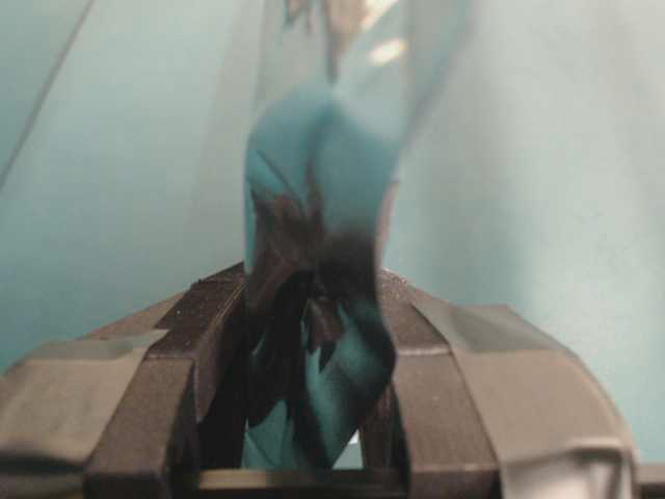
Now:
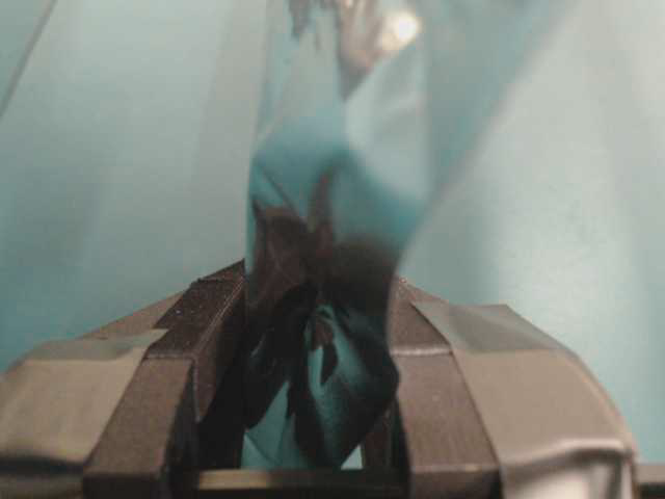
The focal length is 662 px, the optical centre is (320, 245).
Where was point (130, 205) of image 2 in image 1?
[137, 227]
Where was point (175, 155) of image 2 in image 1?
[182, 179]
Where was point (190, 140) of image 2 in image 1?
[198, 165]
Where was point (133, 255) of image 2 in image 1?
[139, 276]
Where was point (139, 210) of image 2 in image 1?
[146, 232]
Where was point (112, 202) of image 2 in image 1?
[119, 224]
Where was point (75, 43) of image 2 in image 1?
[87, 70]
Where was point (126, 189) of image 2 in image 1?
[133, 212]
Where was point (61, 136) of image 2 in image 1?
[71, 160]
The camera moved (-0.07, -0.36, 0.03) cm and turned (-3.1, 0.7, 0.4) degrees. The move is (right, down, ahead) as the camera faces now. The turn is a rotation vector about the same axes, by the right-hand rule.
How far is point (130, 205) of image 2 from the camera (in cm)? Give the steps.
Match in image 1: (137, 227)
Lens distortion: small
Corrected for the turn = (137, 227) rotated by (3.1, -0.7, -0.4) degrees = (127, 192)
Shift in y = 192 - 205 = -13 px
Pixels from centre = 192 - 245 = -53 px
Depth = (focal length * move down - pixels from centre * move ahead) / shift = (662 * (-0.36) - (-53) * 0.03) / (-13) = (-238.32 - (-1.59)) / (-13) = -236.73 / (-13) = 18.2 cm
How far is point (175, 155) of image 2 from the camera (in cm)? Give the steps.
Match in image 1: (182, 179)
Lens distortion: small
Corrected for the turn = (182, 179) rotated by (3.1, -0.7, -0.4) degrees = (172, 143)
Shift in y = 143 - 155 = -12 px
Pixels from centre = 143 - 245 = -102 px
Depth = (focal length * move down - pixels from centre * move ahead) / shift = (662 * (-0.36) - (-102) * 0.03) / (-12) = (-238.32 - (-3.06)) / (-12) = -235.26 / (-12) = 19.6 cm
